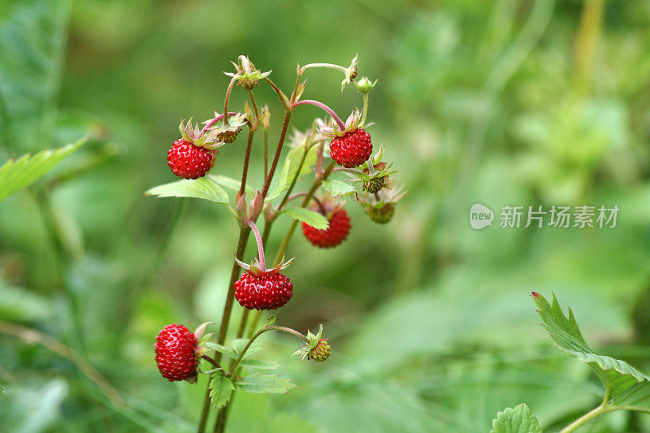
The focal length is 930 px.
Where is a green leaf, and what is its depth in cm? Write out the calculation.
Location: (192, 190)
Edges: (145, 192), (227, 193)
Apparent span = sqrt((227 - 145)^2 + (193 - 192)^2) = 82 px
Real span: about 1.7 cm
Distance from the camera = focal length * real span / apparent span = 930 * 1.7 / 82 = 19.3 cm
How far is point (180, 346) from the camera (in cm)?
18.8
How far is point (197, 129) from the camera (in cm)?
18.8
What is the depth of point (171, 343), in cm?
18.8
